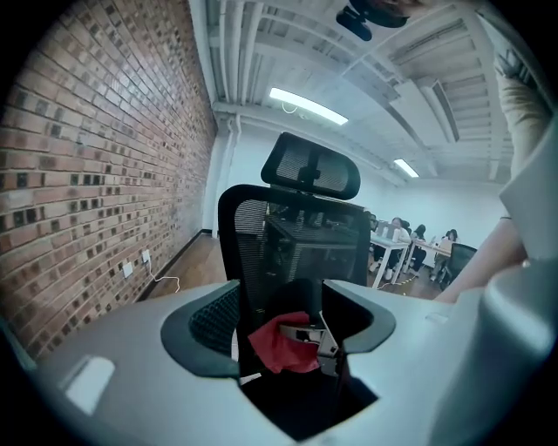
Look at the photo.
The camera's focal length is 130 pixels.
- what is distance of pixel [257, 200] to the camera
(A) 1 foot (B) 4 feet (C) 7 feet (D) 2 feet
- (A) 1 foot
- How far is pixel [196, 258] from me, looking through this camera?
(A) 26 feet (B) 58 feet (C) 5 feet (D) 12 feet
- (C) 5 feet
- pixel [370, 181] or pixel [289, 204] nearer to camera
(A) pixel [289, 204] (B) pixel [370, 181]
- (A) pixel [289, 204]
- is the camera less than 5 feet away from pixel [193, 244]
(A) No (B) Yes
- (A) No
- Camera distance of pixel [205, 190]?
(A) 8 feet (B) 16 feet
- (A) 8 feet
